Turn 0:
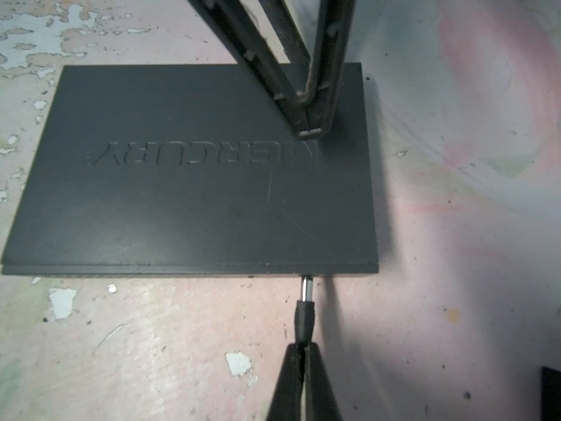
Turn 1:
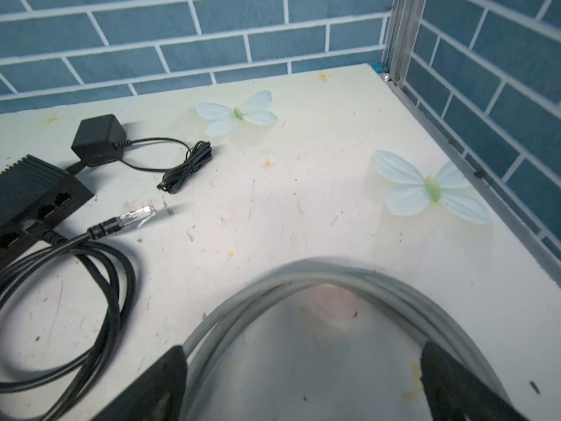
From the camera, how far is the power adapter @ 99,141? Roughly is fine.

262 millimeters

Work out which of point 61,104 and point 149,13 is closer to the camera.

Point 149,13

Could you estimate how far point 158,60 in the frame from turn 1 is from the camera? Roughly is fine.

379 millimeters

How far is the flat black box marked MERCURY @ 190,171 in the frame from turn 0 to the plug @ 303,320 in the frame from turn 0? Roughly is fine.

86 millimeters

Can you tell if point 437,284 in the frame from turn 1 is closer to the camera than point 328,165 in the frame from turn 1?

Yes

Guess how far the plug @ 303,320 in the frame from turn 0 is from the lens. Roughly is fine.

97 millimeters

